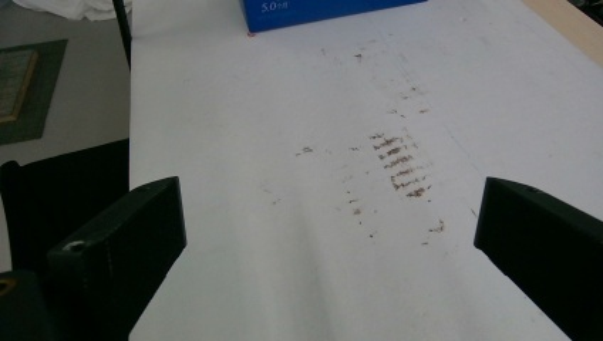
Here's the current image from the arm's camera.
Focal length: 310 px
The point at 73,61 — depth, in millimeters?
About 1342 millimeters.

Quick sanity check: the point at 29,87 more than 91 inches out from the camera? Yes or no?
No.

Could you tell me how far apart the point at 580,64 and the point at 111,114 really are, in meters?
About 1.333 meters.

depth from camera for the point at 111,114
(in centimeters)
About 117.6 centimeters.

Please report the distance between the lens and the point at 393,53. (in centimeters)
About 35.7 centimeters.

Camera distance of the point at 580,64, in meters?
About 0.337 meters.

